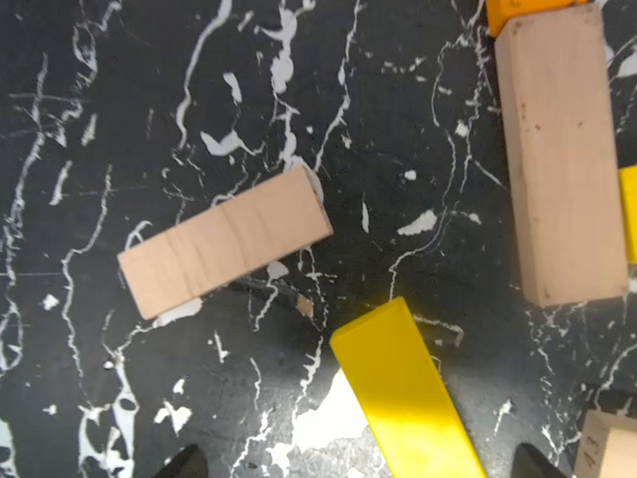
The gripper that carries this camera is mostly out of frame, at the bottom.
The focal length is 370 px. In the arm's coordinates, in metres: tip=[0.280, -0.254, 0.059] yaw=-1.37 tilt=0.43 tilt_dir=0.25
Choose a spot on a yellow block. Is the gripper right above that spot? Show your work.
Yellow block: pixel (379, 345)
Spot straight below the gripper: (362, 413)
Error right in the picture ≈ 0.006 m
Error up in the picture ≈ 0.022 m
Picture right, in the arm's axes = (cos(yaw), sin(yaw)) = (cos(-1.37), sin(-1.37)) = (0.199, -0.980)
Picture up, in the arm's axes = (-sin(yaw), cos(yaw)) = (0.980, 0.199)
Move = error right · picture right + error up · picture up = 0.006 · (0.199, -0.980) + 0.022 · (0.980, 0.199) = (0.023, -0.002) m
New position = tip + move = (0.280, -0.254) + (0.023, -0.002) = (0.303, -0.256) m
Distance to move = √(0.023² + (-0.002)²) = 0.023 m
Lined up (within 0.02 m)? 0.023 ≥ 0.02, so no
